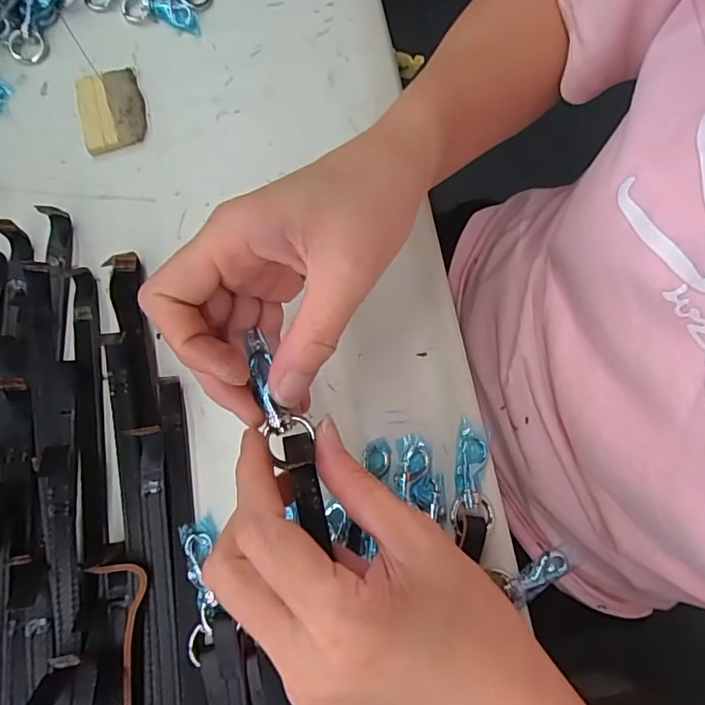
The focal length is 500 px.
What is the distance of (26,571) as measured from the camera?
0.24 meters

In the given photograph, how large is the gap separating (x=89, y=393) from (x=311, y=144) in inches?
7.90

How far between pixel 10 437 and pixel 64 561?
76 millimetres

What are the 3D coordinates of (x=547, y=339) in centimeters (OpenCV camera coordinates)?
(12.2, -0.8, 31.4)

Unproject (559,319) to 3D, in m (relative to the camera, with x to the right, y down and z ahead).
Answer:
(0.124, -0.020, 0.301)

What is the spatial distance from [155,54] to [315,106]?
0.382ft

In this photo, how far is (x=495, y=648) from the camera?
0.17 metres

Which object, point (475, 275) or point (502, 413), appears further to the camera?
point (475, 275)

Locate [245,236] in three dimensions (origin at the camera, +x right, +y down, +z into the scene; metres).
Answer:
(-0.039, -0.043, 0.186)

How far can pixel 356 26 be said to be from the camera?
1.107 ft

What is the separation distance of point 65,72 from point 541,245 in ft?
1.12

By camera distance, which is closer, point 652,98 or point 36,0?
point 652,98

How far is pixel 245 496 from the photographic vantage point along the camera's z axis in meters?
0.18

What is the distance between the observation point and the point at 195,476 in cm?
27.4

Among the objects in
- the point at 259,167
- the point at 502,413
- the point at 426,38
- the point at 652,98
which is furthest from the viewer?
the point at 426,38

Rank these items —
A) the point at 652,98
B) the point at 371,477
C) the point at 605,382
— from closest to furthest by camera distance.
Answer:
1. the point at 371,477
2. the point at 652,98
3. the point at 605,382

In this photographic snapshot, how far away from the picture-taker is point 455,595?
178 millimetres

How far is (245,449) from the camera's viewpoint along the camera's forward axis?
19.4cm

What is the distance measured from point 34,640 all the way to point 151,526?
2.80 inches

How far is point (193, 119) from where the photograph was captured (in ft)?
1.07

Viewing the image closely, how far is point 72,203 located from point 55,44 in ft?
0.41

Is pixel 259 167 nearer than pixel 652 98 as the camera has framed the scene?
No

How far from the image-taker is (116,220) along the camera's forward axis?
312 millimetres
